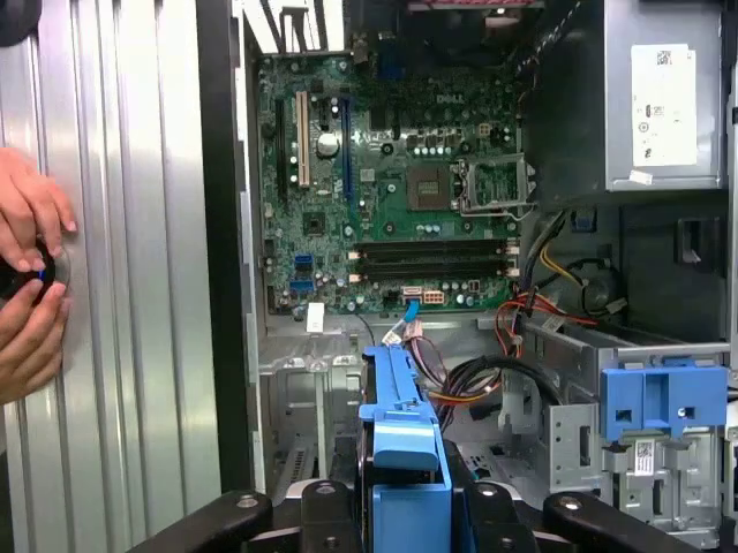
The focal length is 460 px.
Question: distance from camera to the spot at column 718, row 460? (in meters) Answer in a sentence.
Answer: In camera coordinates, the spot at column 718, row 460 has a depth of 0.307 metres.

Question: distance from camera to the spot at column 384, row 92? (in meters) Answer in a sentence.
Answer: In camera coordinates, the spot at column 384, row 92 has a depth of 0.429 metres.

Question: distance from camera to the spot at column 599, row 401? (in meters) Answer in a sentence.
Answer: In camera coordinates, the spot at column 599, row 401 has a depth of 0.304 metres.

